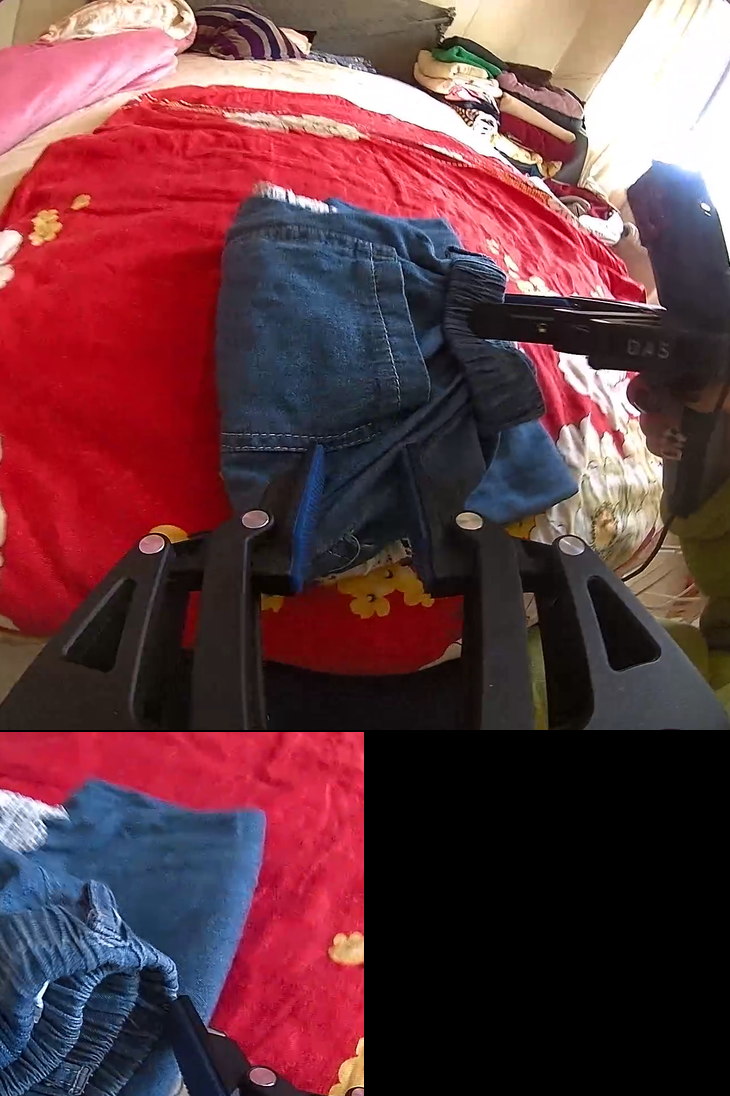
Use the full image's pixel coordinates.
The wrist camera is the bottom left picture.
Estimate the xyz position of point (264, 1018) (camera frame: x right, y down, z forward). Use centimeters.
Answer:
(3.3, 3.8, 13.3)

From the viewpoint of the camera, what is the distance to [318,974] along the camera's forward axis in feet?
0.462

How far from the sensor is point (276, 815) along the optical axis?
19.2 centimetres

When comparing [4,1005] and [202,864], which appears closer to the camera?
[4,1005]

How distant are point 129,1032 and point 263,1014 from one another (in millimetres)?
51

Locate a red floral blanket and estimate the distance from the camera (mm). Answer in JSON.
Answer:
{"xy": [347, 787], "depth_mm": 200}

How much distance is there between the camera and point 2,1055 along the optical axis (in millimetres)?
97

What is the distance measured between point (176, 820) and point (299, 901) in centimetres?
6.7

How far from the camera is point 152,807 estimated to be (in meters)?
0.179

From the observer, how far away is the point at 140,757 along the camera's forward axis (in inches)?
9.06

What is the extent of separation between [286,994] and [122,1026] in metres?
0.064

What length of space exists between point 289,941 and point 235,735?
157 millimetres

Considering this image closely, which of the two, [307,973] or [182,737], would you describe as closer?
[307,973]

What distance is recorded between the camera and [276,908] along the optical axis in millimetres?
160

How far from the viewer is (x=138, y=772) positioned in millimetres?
222

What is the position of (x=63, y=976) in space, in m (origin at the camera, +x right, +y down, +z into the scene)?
(-0.033, 0.018, 0.100)

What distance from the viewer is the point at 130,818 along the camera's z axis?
170 mm

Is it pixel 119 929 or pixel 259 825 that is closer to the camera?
pixel 119 929
